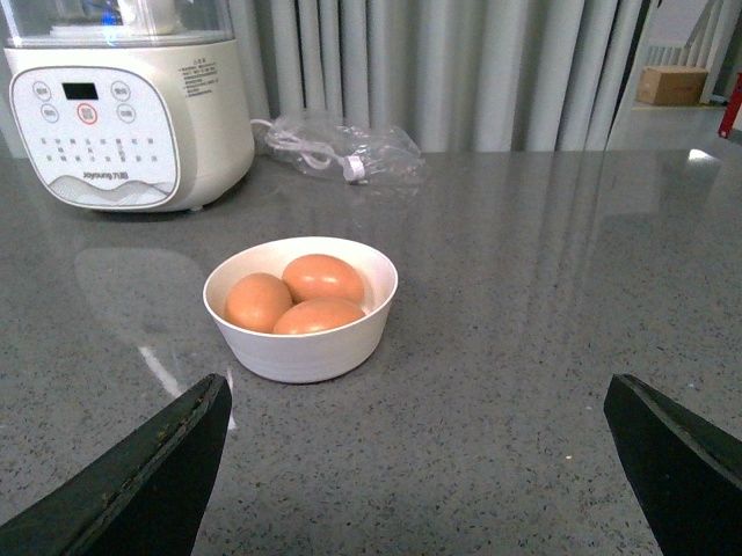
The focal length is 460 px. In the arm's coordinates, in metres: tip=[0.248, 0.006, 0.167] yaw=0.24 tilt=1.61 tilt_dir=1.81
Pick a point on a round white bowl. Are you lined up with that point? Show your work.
Round white bowl: pixel (320, 356)
Where the gripper would land, going straight down: below the picture
Error right in the picture ≈ -0.038 m
Error up in the picture ≈ 0.124 m
Picture right, in the arm's axes = (cos(yaw), sin(yaw)) = (cos(0.24), sin(0.24)) = (0.971, 0.238)
Picture up, in the arm's axes = (-sin(yaw), cos(yaw)) = (-0.238, 0.971)
Move = error right * picture right + error up * picture up = -0.038 * (0.971, 0.238) + 0.124 * (-0.238, 0.971) = (-0.066, 0.111) m
Goal = tip + move = (0.248, 0.006) + (-0.066, 0.111) = (0.182, 0.117) m
Length of the move = sqrt((-0.066)^2 + 0.111^2) = 0.129 m
Lined up (within 0.02 m)? 0.129 >= 0.02, so no
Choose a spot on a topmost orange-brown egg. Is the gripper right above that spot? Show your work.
Topmost orange-brown egg: pixel (318, 275)
Where the gripper would land, going straight down: below the picture
Error right in the picture ≈ -0.045 m
Error up in the picture ≈ 0.192 m
Picture right, in the arm's axes = (cos(yaw), sin(yaw)) = (cos(0.24), sin(0.24)) = (0.971, 0.238)
Picture up, in the arm's axes = (-sin(yaw), cos(yaw)) = (-0.238, 0.971)
Move = error right * picture right + error up * picture up = -0.045 * (0.971, 0.238) + 0.192 * (-0.238, 0.971) = (-0.089, 0.176) m
Goal = tip + move = (0.248, 0.006) + (-0.089, 0.176) = (0.159, 0.182) m
Length of the move = sqrt((-0.089)^2 + 0.176^2) = 0.197 m
Lined up (within 0.02 m)? 0.197 >= 0.02, so no
